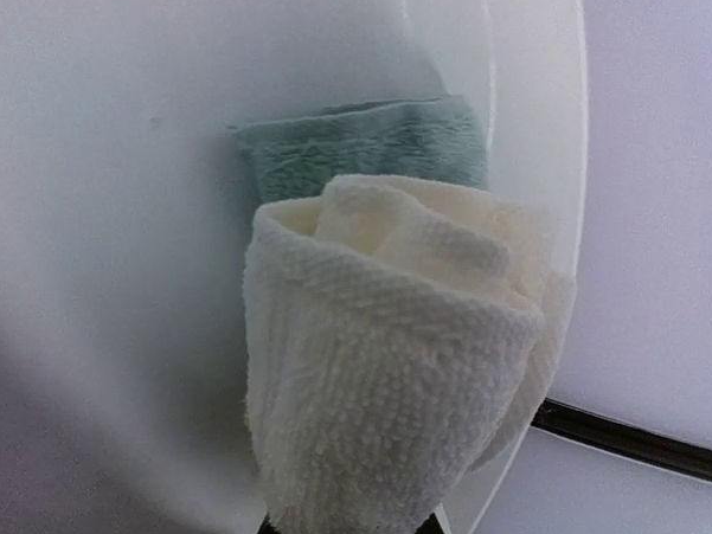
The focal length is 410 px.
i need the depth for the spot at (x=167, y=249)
10.4 centimeters
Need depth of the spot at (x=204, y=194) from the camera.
11.0 centimeters
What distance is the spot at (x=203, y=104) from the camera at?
10.2 centimeters
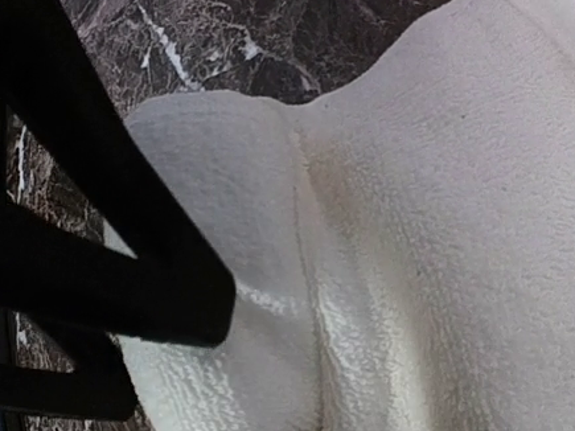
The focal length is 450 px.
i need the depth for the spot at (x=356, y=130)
10.8 centimeters
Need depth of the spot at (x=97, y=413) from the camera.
8.2 centimeters
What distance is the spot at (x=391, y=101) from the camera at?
10.6 centimeters
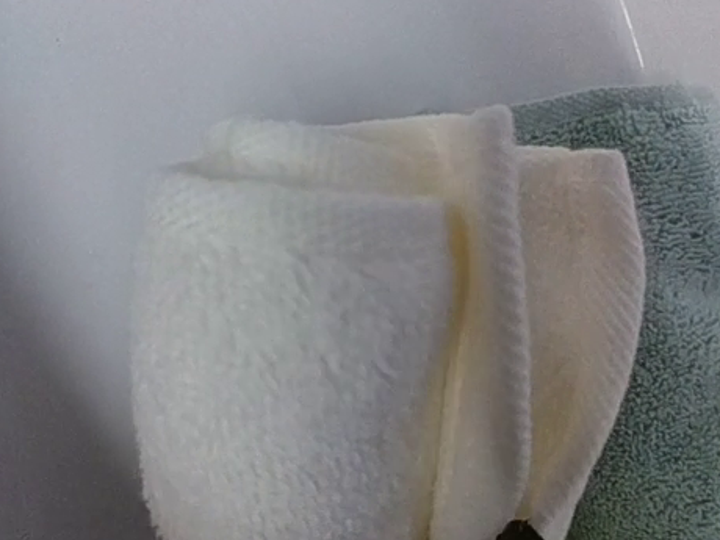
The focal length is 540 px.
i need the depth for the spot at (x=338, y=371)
6.1 centimeters
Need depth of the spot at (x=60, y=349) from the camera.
9.2 centimeters
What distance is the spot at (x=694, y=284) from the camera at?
10.0 centimeters
